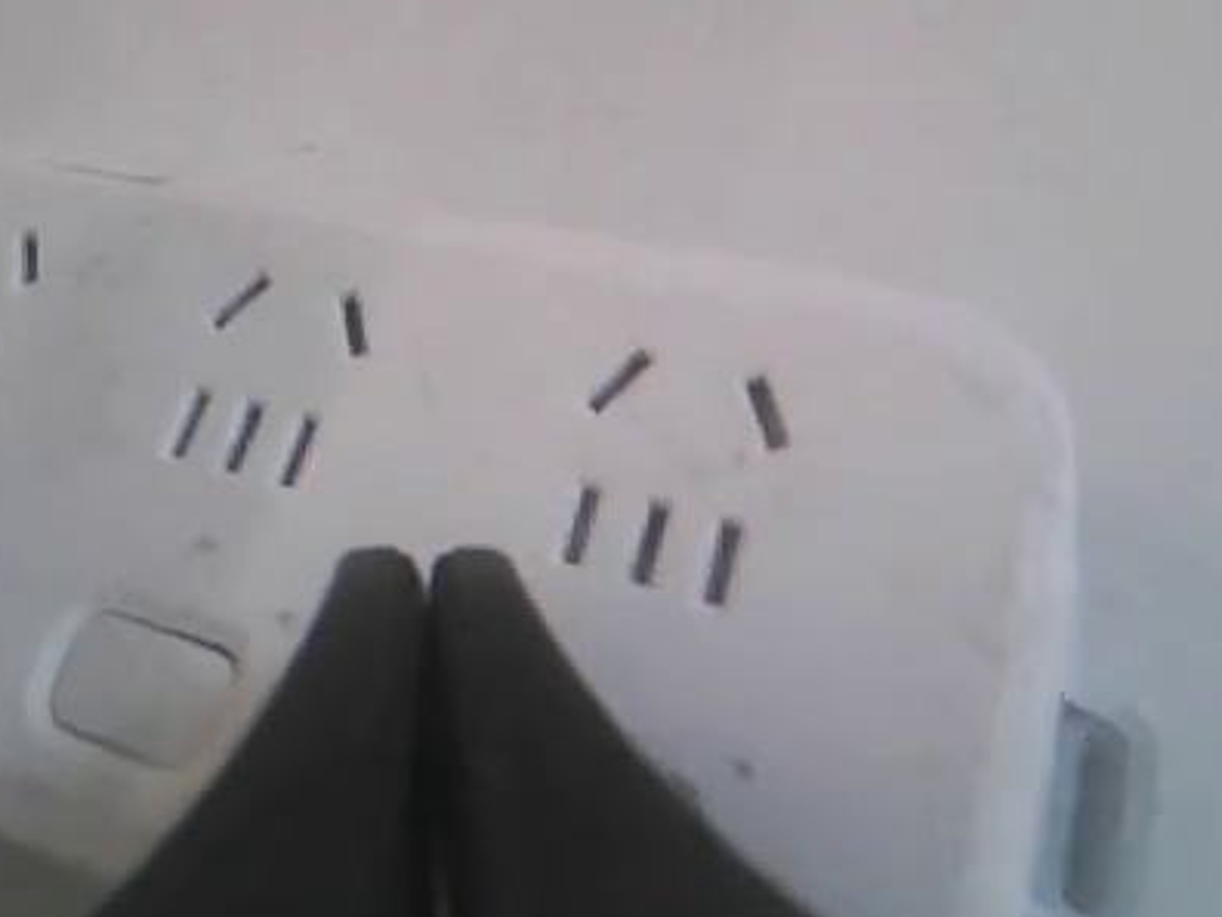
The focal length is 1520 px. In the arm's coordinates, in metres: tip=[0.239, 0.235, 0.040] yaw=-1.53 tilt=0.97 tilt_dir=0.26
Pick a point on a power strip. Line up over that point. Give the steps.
Power strip: at (340, 412)
Going straight down, the gripper lands at: (512, 817)
Gap right in the image ≈ -0.004 m
Gap up in the image ≈ 0.024 m
Image right, in the arm's axes = (cos(yaw), sin(yaw)) = (cos(-1.53), sin(-1.53)) = (0.041, -0.999)
Image up, in the arm's axes = (-sin(yaw), cos(yaw)) = (0.999, 0.041)
Move = gap right * image right + gap up * image up = -0.004 * (0.041, -0.999) + 0.024 * (0.999, 0.041) = (0.024, 0.005) m
New position = tip + move = (0.239, 0.235) + (0.024, 0.005) = (0.263, 0.240) m
Distance to move = sqrt(0.024^2 + 0.005^2) = 0.025 m
Already lined up (within 0.02 m)? 0.025 >= 0.02, so no
